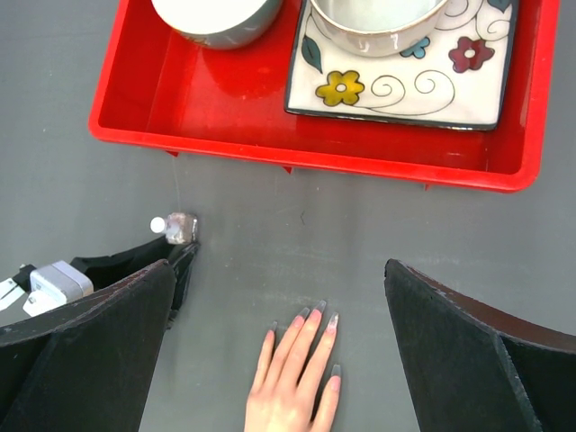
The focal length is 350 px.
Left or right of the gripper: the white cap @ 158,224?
Left
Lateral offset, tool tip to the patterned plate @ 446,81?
6.4in to the right
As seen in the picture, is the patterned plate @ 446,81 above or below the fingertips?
Above
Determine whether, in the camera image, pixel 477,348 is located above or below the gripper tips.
Below
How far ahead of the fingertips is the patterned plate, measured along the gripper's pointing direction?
9.7in
